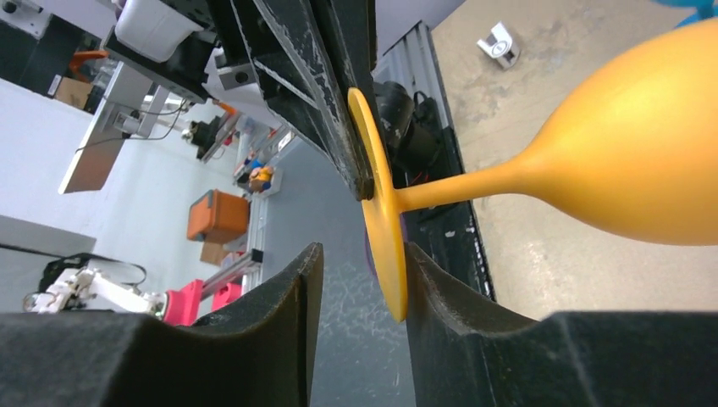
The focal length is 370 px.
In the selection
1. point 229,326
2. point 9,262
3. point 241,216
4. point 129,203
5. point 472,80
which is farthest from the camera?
point 129,203

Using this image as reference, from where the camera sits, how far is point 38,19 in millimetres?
845

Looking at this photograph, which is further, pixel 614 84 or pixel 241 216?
pixel 241 216

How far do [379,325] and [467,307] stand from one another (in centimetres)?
43.9

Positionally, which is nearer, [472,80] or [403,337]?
[403,337]

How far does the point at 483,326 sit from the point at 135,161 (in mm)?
3034

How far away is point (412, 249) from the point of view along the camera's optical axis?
13.0 centimetres

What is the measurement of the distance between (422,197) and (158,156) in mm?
3039

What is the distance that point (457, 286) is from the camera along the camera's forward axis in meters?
0.096

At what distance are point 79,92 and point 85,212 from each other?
3.347 ft

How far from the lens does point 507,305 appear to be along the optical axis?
15.22 inches

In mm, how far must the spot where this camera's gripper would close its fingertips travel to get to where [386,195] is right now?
39

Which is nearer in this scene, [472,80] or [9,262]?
[472,80]

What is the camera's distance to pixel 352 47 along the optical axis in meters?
0.129

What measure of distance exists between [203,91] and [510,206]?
398 mm

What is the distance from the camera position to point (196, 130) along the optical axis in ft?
5.152

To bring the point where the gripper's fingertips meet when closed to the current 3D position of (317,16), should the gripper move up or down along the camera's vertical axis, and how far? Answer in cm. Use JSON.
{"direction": "up", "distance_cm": 8.5}

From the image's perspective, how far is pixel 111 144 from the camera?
1.018m

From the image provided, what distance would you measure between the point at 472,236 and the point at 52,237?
2.641 metres

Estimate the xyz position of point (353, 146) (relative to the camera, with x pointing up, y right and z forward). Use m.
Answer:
(0.022, -0.004, 0.130)

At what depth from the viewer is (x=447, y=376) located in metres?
0.068

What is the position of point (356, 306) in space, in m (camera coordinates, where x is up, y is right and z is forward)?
(-0.143, -0.015, 0.544)

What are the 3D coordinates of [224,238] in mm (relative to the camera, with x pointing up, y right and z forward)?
(-115, -561, 1459)

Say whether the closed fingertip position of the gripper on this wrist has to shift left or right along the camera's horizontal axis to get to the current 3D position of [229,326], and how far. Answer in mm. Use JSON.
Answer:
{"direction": "left", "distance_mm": 22}

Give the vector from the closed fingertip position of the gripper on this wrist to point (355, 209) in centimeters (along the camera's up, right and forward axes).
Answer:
(1.5, -1.7, 47.5)

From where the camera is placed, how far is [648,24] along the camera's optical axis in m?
0.372

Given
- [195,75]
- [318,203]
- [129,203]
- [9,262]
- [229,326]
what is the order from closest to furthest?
[229,326]
[195,75]
[318,203]
[9,262]
[129,203]
